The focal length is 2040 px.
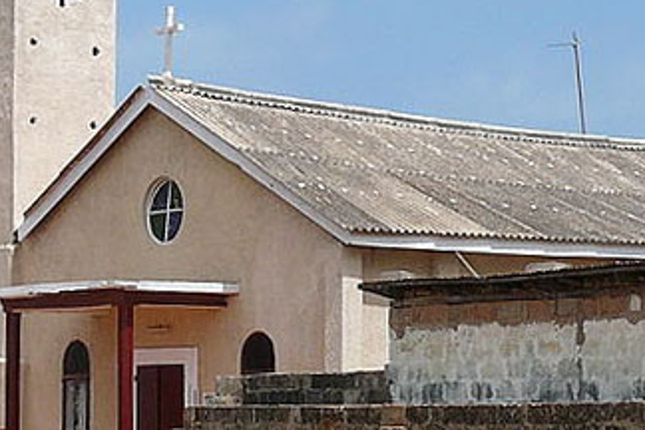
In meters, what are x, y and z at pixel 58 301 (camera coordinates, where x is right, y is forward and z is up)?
(-3.80, 29.34, -1.25)

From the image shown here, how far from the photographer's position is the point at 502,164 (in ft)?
106

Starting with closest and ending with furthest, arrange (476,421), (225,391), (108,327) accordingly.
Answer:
1. (476,421)
2. (225,391)
3. (108,327)

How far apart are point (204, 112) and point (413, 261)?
409 cm

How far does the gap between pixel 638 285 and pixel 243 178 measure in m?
9.11

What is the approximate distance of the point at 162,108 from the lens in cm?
2954

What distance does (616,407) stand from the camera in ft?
64.2

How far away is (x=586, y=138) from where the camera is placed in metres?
35.0

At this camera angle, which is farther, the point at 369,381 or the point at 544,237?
the point at 544,237

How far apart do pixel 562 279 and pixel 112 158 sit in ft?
36.6

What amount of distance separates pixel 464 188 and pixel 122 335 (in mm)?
5597

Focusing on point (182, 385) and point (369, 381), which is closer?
point (369, 381)

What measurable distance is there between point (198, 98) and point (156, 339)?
3.60m

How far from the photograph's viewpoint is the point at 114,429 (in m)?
30.4

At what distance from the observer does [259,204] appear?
28.3 meters

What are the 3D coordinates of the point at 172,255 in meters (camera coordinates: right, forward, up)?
(-2.20, 29.84, -0.60)

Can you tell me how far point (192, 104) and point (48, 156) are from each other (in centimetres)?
400

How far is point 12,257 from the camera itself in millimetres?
32565

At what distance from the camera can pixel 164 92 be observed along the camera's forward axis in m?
29.5

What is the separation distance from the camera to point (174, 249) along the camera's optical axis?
2981 centimetres

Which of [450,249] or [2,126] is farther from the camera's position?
[2,126]

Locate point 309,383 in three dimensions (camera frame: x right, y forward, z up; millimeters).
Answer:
(-153, 24028, -1976)

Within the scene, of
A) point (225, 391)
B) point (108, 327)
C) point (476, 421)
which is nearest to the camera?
point (476, 421)
